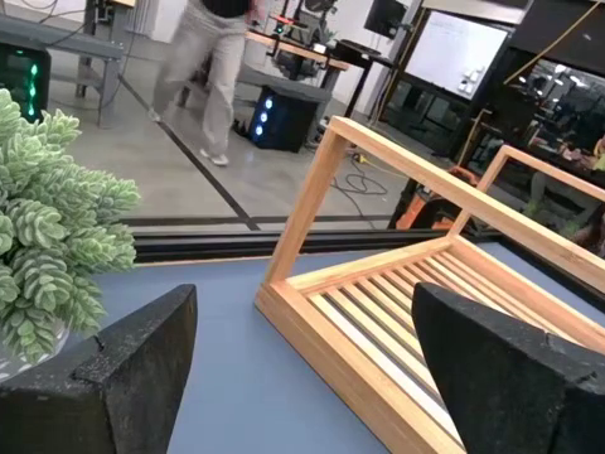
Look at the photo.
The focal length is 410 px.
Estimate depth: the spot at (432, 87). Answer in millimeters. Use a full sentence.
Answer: In this image, the depth of the spot at (432, 87) is roughly 5344 mm.
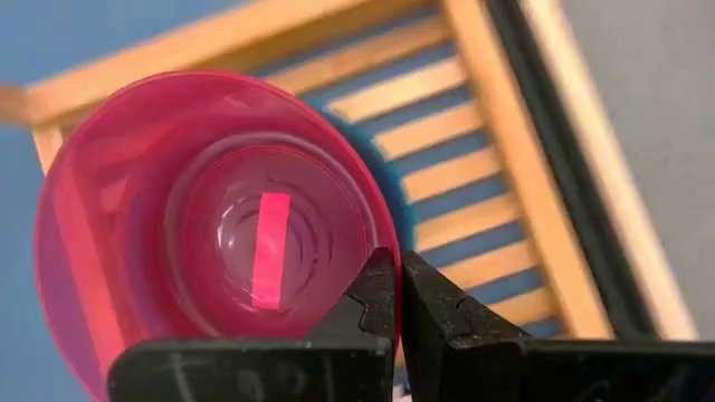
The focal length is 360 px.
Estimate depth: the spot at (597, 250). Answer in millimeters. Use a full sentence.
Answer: In this image, the depth of the spot at (597, 250) is roughly 176 mm.
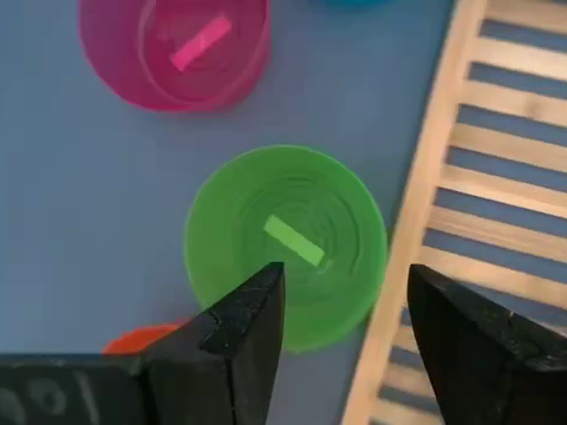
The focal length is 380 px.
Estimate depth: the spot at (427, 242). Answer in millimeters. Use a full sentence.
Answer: In this image, the depth of the spot at (427, 242) is roughly 229 mm.
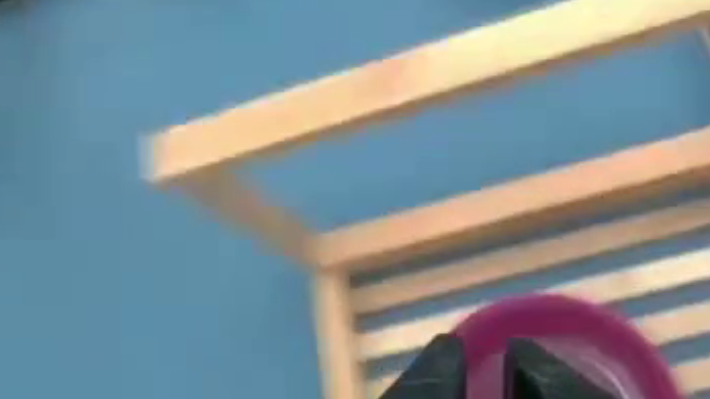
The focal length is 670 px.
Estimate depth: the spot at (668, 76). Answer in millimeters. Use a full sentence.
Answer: In this image, the depth of the spot at (668, 76) is roughly 356 mm.
